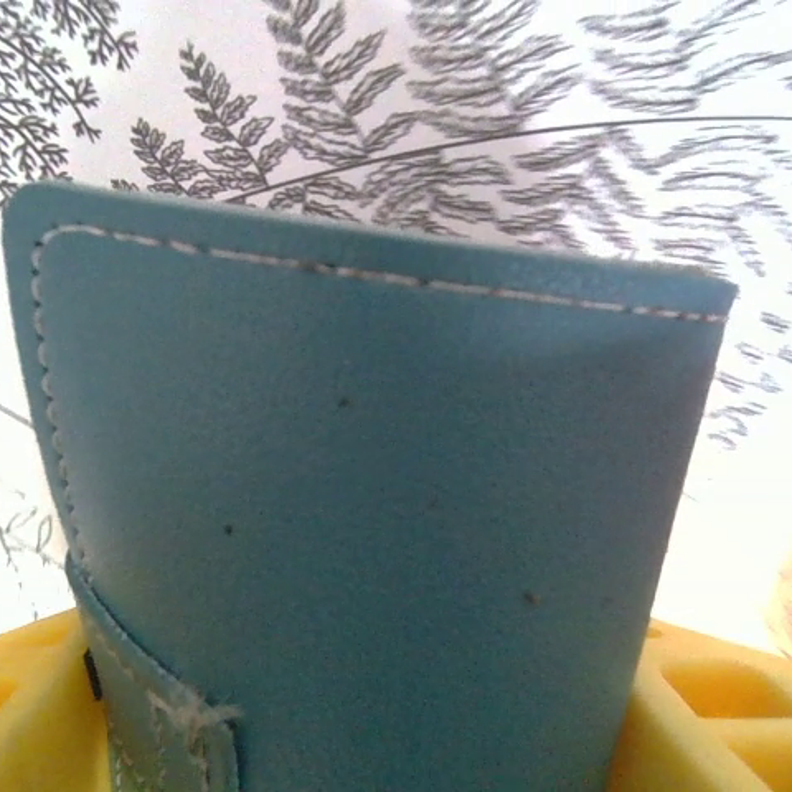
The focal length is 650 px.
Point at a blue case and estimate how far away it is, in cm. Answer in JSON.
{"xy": [368, 497], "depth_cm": 5.2}
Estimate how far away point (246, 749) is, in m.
0.062
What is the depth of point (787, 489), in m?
0.102
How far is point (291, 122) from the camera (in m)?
0.089
